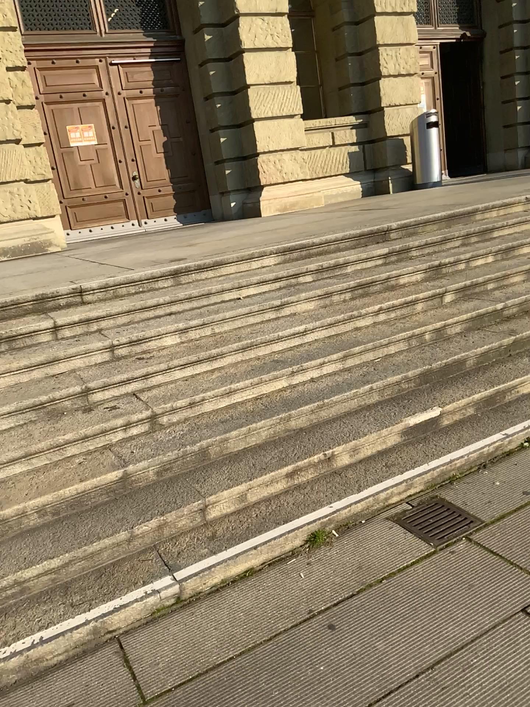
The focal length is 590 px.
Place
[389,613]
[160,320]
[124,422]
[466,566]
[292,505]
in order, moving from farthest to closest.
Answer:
1. [160,320]
2. [124,422]
3. [292,505]
4. [466,566]
5. [389,613]

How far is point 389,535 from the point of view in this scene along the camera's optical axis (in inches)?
104

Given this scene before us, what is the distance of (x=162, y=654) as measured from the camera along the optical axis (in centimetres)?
211

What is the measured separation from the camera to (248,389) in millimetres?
3430

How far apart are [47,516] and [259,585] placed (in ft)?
3.32

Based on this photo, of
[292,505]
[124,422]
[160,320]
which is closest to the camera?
[292,505]

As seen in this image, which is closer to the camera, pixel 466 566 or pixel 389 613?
pixel 389 613

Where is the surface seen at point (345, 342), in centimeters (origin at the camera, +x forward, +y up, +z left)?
(392, 2, -54)

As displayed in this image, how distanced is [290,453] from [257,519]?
445mm

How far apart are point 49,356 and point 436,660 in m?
2.58

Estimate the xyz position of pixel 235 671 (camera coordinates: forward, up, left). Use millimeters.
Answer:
(1985, -1103, 99)

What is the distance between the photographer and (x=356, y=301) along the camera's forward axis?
4.32 m

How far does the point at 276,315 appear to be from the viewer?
4.08 m

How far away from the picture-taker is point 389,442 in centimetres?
317

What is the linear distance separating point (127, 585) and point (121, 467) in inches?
24.8

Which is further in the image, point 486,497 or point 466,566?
point 486,497

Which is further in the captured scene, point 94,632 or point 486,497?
point 486,497

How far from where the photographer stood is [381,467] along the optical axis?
9.96ft

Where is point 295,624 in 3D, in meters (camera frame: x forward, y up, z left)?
(2.19, -1.04, -0.12)

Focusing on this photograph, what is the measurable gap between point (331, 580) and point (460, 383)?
170 cm

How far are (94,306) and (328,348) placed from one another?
5.34ft

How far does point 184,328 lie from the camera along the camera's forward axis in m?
3.86

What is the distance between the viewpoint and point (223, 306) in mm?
4113
